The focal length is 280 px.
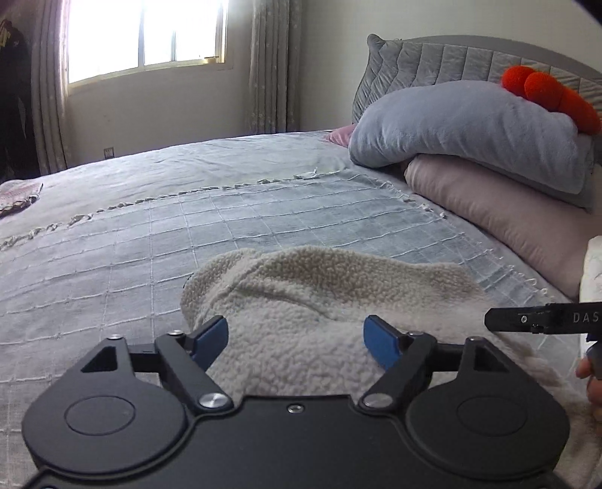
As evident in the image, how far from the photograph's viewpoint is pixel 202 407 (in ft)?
0.19

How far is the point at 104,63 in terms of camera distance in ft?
4.58

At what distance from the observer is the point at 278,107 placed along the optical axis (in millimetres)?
2041

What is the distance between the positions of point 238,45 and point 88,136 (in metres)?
1.37

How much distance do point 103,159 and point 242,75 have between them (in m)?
1.29

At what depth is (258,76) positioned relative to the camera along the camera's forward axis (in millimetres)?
1817

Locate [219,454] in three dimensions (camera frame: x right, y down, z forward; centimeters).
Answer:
(-1.5, 4.0, 4.3)

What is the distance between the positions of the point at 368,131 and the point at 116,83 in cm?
191.1

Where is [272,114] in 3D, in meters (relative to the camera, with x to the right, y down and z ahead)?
(-0.177, -1.112, 2.046)

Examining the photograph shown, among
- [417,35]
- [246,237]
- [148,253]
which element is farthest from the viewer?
[417,35]

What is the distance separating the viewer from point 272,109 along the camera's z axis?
6.625 ft

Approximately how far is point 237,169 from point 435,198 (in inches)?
21.90

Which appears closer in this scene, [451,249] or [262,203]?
[451,249]

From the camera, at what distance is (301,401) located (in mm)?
62

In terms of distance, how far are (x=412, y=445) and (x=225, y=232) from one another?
1.517 feet

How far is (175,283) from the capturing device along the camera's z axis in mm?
350

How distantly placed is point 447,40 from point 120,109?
84.62 inches

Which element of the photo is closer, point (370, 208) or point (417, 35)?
point (370, 208)

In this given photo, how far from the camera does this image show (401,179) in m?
0.79

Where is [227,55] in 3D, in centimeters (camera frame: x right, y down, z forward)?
(-53.1, -156.4, 176.0)

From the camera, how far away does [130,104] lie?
5.285ft

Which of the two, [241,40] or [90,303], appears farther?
[241,40]

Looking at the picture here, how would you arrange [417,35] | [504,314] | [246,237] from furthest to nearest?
[417,35], [246,237], [504,314]
